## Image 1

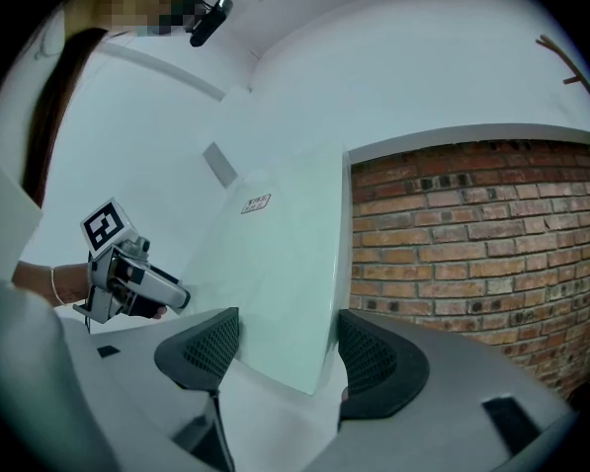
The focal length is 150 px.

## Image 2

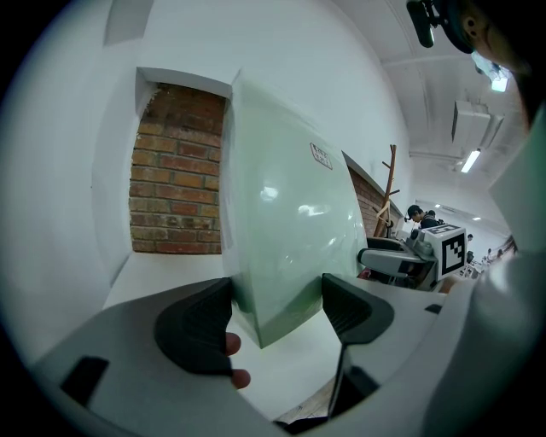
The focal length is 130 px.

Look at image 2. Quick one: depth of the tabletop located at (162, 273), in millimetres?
About 344 millimeters
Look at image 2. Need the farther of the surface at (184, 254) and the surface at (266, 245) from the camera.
The surface at (184, 254)
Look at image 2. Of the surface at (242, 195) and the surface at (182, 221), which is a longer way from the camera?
The surface at (182, 221)
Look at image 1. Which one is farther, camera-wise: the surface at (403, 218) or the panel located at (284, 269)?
The surface at (403, 218)
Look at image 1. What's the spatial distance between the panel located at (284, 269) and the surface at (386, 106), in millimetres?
About 591 millimeters
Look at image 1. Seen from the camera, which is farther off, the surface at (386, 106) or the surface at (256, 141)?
The surface at (256, 141)
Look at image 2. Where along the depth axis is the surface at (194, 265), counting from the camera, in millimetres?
About 438 millimeters
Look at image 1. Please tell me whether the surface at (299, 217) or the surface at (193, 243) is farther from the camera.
The surface at (193, 243)
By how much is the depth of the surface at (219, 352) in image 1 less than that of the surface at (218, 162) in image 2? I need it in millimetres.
418 millimeters
